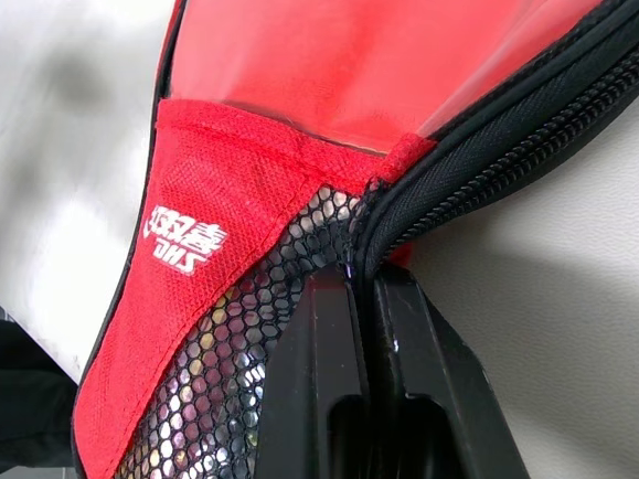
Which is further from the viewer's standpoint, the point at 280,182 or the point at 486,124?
the point at 280,182

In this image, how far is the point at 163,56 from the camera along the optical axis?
0.21 metres

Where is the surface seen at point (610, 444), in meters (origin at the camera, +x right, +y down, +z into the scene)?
(0.059, 0.041, 0.088)

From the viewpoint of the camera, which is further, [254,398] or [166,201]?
[166,201]

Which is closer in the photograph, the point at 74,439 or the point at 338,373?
the point at 338,373

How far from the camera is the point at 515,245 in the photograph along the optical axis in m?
0.10

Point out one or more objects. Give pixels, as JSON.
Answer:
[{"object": "mesh pocket", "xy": [241, 380]}]

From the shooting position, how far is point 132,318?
0.410ft

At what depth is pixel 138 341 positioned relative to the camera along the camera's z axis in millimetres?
119

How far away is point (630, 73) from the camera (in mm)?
72

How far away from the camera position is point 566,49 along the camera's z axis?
0.07 metres

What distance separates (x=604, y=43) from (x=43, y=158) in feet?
1.05

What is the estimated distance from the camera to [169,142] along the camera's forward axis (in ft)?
0.45

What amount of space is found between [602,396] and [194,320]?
0.09m

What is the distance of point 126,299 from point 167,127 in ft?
0.18

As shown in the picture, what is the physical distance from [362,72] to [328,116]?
15 millimetres

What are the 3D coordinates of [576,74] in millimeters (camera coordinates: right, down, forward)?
(42, -27, 71)

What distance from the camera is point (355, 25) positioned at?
0.12 metres
